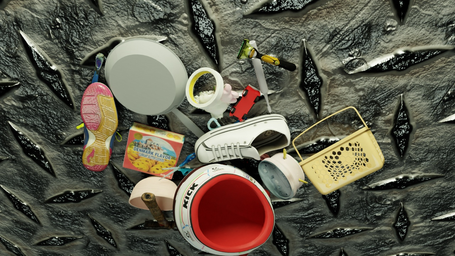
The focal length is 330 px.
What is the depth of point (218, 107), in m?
0.763
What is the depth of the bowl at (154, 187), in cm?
95.4
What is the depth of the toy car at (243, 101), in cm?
79.4
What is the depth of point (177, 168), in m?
0.896
